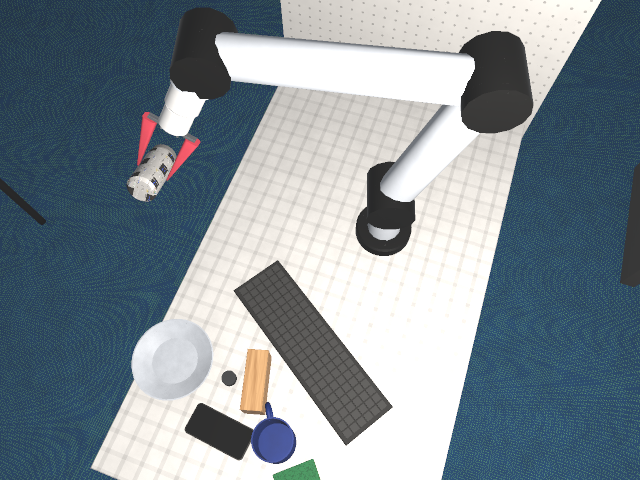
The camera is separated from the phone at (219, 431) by 112.0 cm.
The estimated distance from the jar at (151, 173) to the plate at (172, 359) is 42.8 cm.
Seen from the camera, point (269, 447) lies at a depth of 110.9 cm.
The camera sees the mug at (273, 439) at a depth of 111.6 cm.
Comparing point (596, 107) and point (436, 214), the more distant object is point (596, 107).
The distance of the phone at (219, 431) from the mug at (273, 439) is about 11.7 cm.
